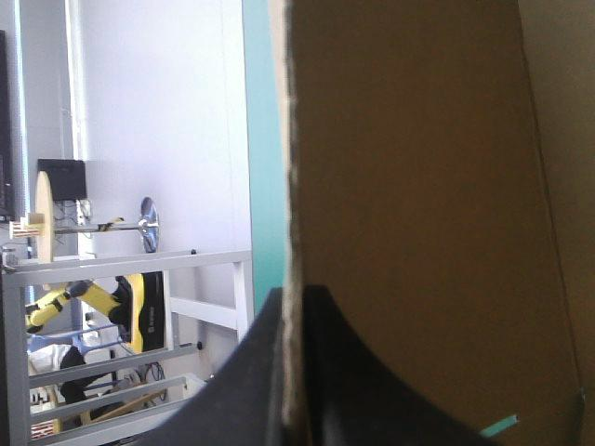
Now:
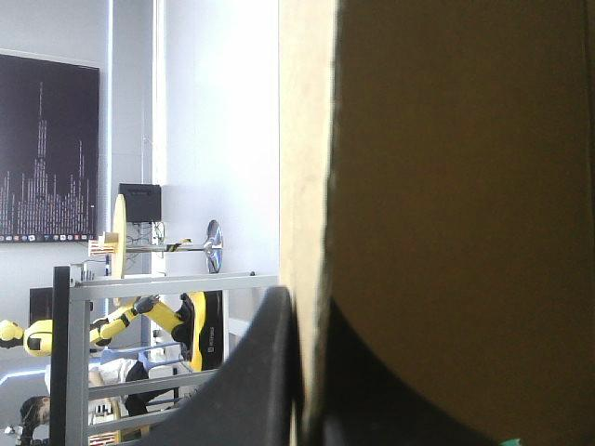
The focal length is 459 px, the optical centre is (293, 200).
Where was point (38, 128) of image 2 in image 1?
out of view
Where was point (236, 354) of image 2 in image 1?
on the gripper
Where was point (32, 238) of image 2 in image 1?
out of view
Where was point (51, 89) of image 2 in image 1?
out of view
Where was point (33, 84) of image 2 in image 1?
out of view
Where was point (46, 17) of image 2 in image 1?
out of view
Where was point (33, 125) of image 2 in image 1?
out of view
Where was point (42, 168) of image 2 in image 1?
out of view
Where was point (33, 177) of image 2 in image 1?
out of view
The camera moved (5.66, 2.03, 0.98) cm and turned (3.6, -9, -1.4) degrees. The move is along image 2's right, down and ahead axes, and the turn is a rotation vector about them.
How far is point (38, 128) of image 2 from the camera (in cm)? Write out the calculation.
Match in image 1: out of view, so can't triangulate
Depth by eye: about 362.4 cm
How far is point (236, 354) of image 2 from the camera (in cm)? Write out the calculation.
Match in image 1: it moves with the camera, so can't triangulate
Depth by eye: about 8.5 cm
